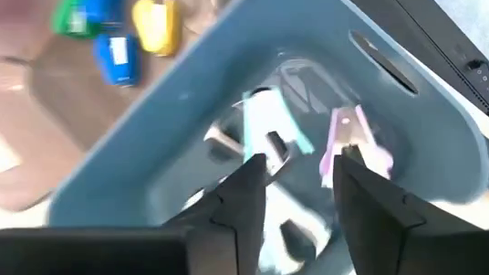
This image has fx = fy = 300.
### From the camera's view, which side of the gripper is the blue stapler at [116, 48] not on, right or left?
Right.

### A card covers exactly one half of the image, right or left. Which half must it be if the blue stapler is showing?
Right.

